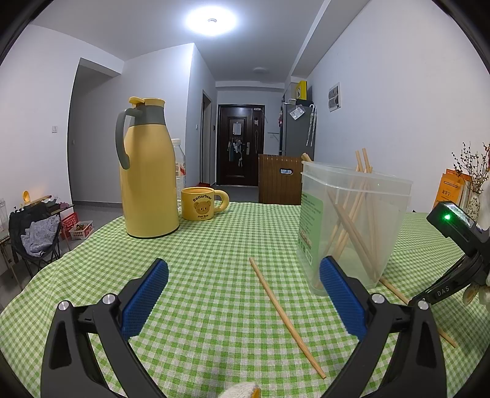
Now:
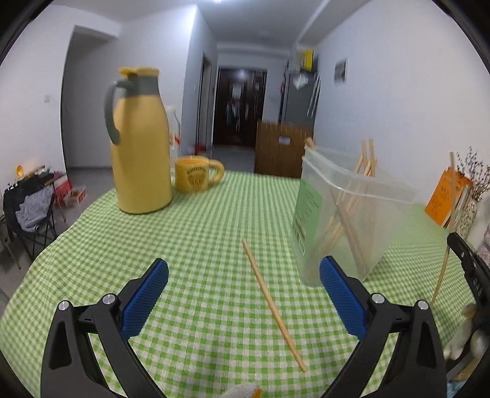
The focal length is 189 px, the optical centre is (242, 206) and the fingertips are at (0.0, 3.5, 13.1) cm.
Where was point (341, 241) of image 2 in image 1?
[348, 250]
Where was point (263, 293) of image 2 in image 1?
[273, 304]
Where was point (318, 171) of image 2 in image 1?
[316, 179]
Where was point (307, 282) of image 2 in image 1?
[317, 291]
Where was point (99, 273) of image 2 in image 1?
[105, 288]
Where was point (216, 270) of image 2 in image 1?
[224, 286]
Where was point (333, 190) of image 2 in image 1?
[330, 192]
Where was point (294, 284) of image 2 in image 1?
[304, 295]
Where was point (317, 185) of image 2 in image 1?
[317, 193]
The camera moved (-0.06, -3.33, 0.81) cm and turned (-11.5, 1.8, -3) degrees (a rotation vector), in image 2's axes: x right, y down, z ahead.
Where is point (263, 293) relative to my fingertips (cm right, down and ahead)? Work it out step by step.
Same point in image 1: (273, 304)
Lens distortion: too large to triangulate
Depth by eye ≈ 23.6 cm
Right of the camera ≈ 2.8 cm
Down from the camera ≈ 11.7 cm
Offset = (right, down, depth) − fingertips = (2.8, 11.7, 23.6) − (0.0, 3.5, 13.1) = (2.8, 8.2, 10.5) cm
Is that point where the fingertips would close? no
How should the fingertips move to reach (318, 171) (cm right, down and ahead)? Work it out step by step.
Same point in image 1: (316, 179)
Lens distortion: small
Corrected for the turn = (316, 179) rotated by (11.5, -1.8, 3) degrees = (315, 143)
Parallax in y = 143 − 171 = -28 px
Pixels from centre = 143 − 206 = -63 px
Depth = (focal length × move down − pixels from centre × move ahead) ÷ parallax = (189 × (-3.33) − (-63) × 0.81) ÷ (-28) = (-629.37 − (-51.03)) ÷ (-28) = -578.34 ÷ (-28) = 20.7 cm
Right of the camera ≈ 8.8 cm
Down from the camera ≈ -4.1 cm
Offset = (right, down, depth) − fingertips = (8.8, -4.1, 20.7) − (0.0, 3.5, 13.1) = (8.8, -7.6, 7.6) cm
Is that point where the fingertips would close? no
